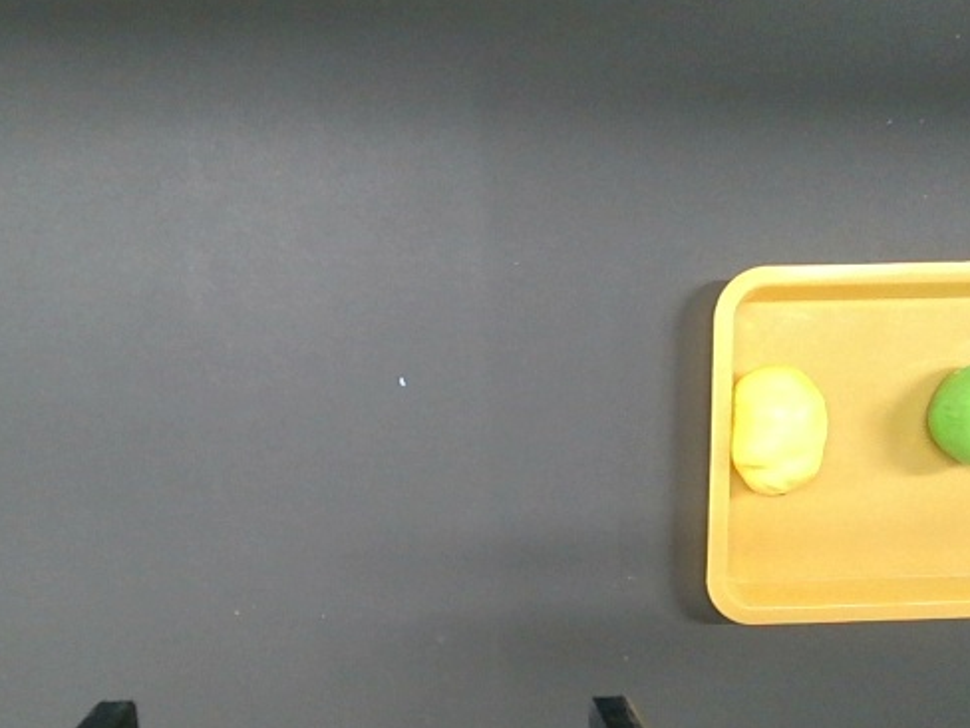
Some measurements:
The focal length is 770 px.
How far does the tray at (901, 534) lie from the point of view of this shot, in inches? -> about 23.1in
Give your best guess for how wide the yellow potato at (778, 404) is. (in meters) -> about 0.061m
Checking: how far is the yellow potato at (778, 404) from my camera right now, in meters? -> about 0.531m
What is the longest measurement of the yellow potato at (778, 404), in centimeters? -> about 9.0cm
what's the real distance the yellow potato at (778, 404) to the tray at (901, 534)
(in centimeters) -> about 16.4cm
